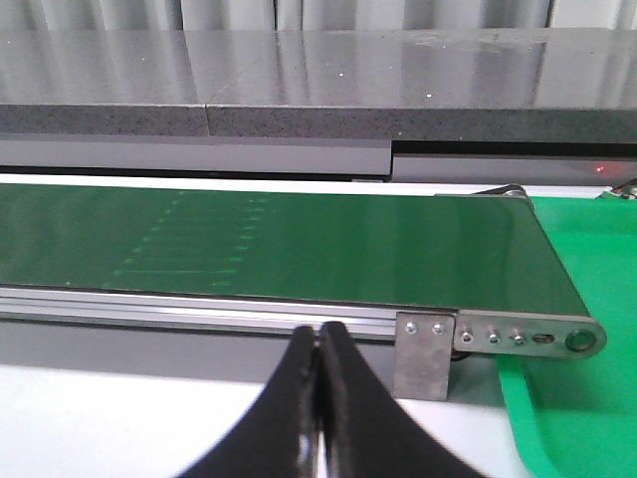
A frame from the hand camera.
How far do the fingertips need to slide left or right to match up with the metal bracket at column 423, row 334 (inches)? 2.3 inches right or so.
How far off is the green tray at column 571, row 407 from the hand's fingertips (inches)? 10.0 inches away.
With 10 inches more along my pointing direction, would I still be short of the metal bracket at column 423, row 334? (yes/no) No.
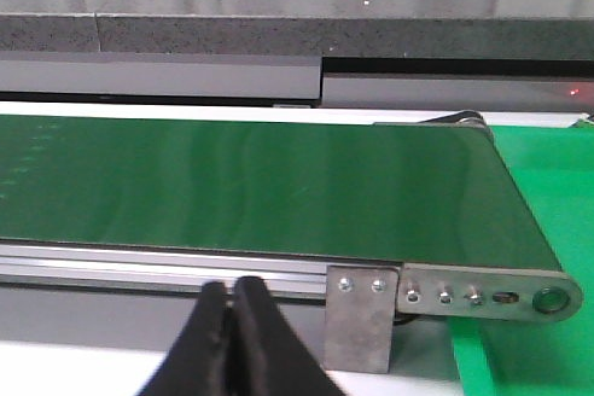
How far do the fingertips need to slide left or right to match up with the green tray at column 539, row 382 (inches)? 6.0 inches right or so.
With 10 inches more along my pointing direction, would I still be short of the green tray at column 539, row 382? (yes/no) No.
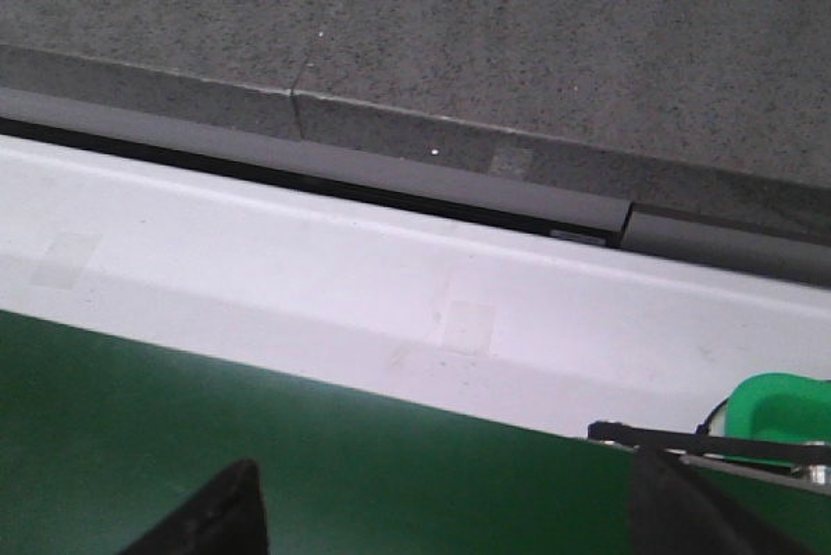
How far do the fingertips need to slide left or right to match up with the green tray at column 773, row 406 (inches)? 7.1 inches right or so.
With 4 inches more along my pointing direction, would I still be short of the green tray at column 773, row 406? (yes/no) Yes.
